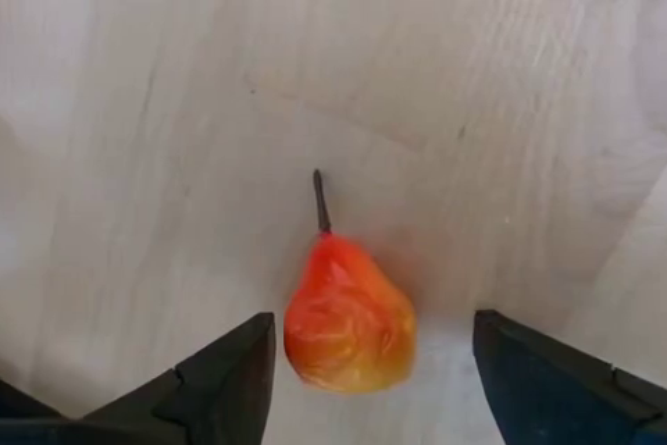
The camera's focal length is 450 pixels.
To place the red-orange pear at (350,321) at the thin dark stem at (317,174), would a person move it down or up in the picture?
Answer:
up
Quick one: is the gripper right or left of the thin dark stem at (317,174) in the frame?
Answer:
right
